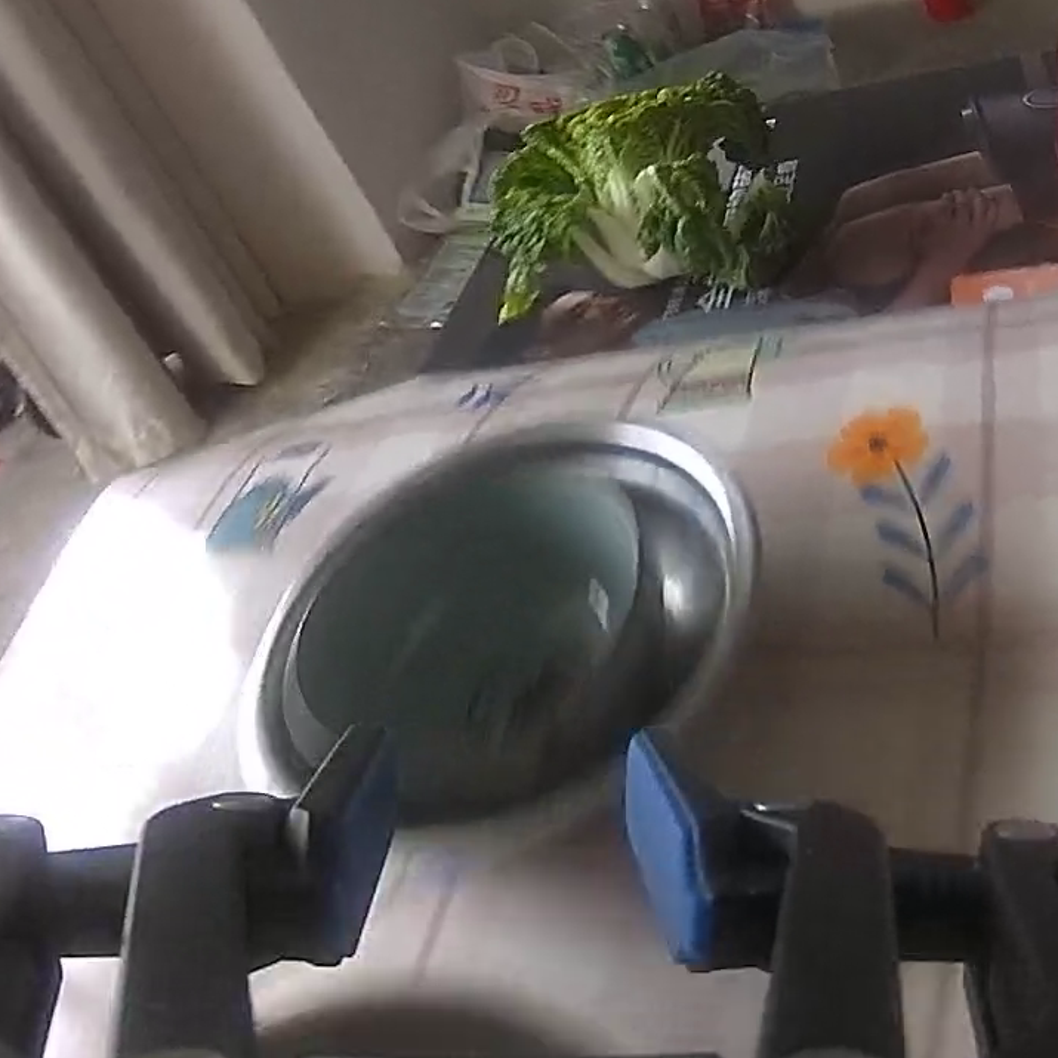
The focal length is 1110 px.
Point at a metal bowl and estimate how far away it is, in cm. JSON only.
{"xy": [691, 540], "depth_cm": 30.9}
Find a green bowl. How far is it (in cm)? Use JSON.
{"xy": [474, 614], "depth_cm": 33.5}
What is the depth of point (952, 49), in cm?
154.3
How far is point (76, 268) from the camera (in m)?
1.52
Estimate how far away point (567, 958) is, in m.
0.28
